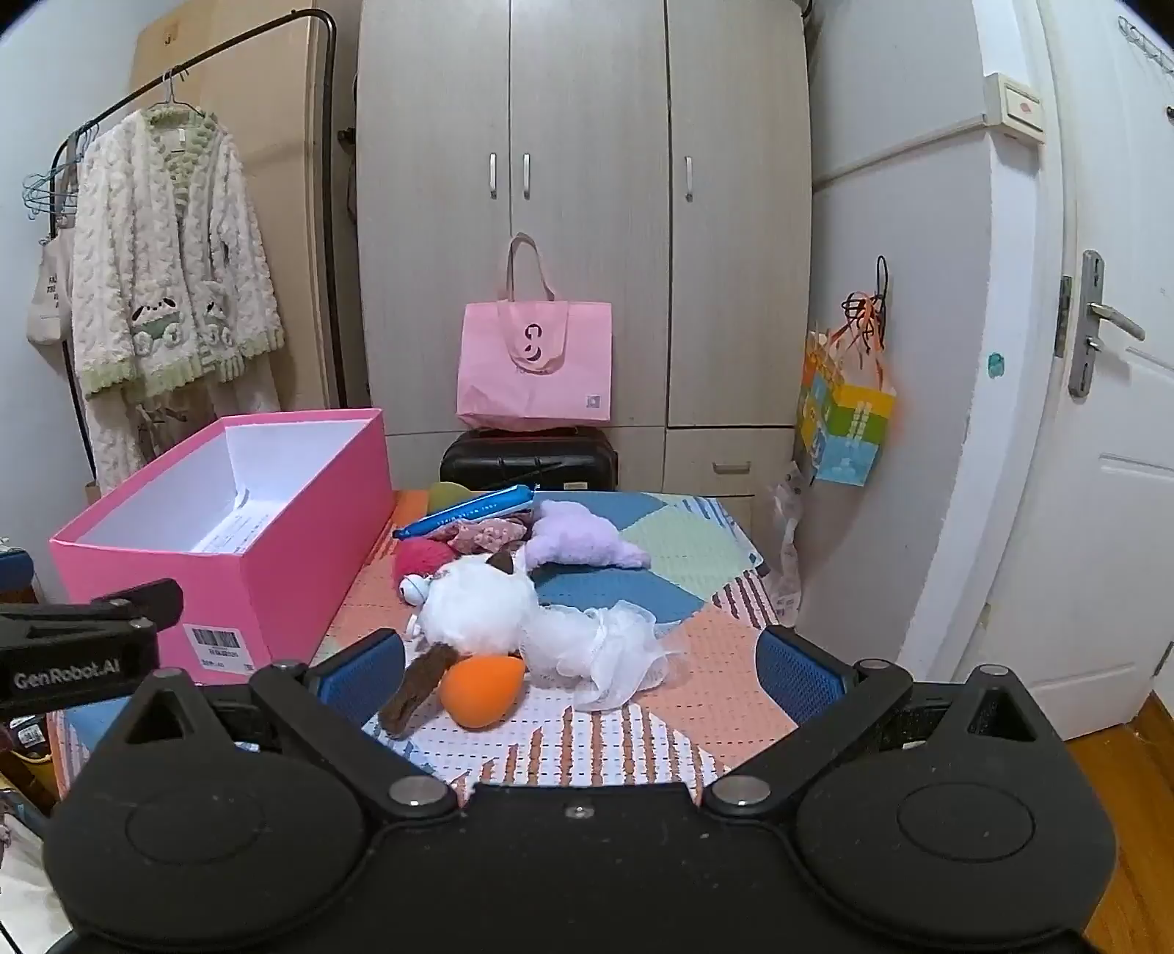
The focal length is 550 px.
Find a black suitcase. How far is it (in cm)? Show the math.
Pixel: (569, 459)
Endpoints: (443, 458), (618, 459)
Size in pixels = √((618 - 443)² + (459 - 458)²) = 175 px
Real size ≈ 35.7 cm
Distance = focal length · real size / size in pixels = 550 · 35.7 / 175 = 112.2 cm
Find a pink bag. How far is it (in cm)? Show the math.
Pixel: (536, 362)
Endpoints: (462, 330), (611, 334)
Size in pixels = √((611 - 462)² + (334 - 330)²) = 149 px
Real size ≈ 31.2 cm
Distance = focal length · real size / size in pixels = 550 · 31.2 / 149 = 115.2 cm
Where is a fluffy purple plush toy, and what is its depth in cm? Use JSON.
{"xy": [569, 534], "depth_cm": 44.5}
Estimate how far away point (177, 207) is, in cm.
79.8
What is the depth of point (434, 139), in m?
0.967
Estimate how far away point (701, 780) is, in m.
0.274
